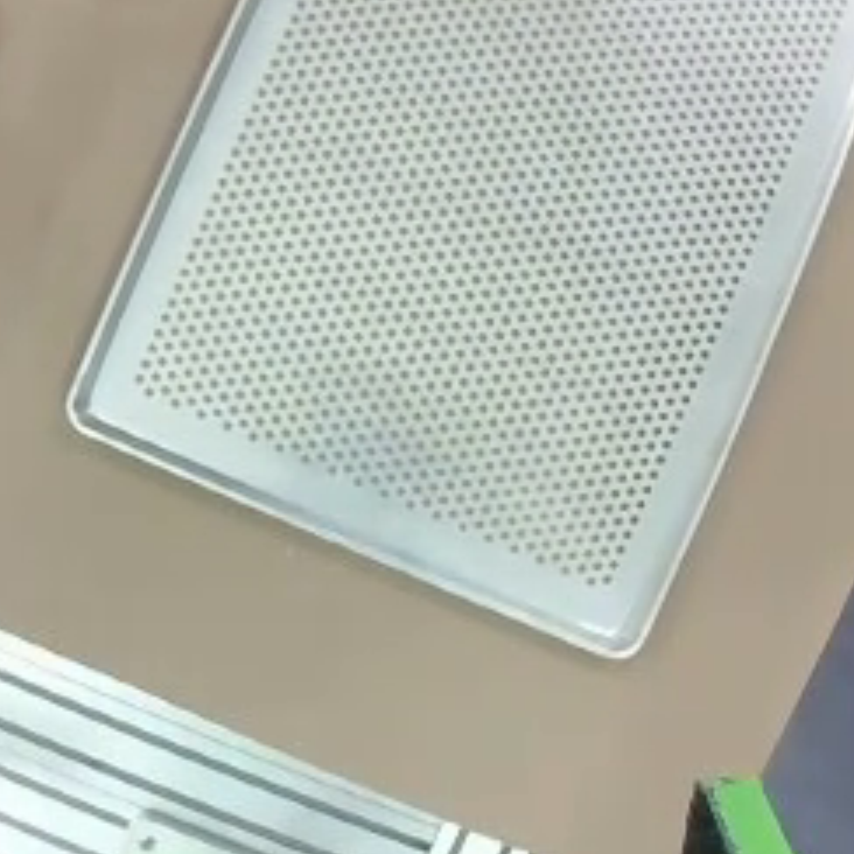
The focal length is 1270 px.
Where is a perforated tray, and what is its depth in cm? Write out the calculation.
Position in the image: (481, 222)
Edges: (218, 58), (787, 303)
Apparent size = √((787 - 218)² + (303 - 58)²) = 620 px
Actual size ≈ 30.8 cm
Depth = focal length · actual size / apparent size = 1270 · 30.8 / 620 = 63.1 cm
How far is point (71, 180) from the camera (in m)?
0.614
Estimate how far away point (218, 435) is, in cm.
61.9
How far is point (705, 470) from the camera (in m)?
0.607
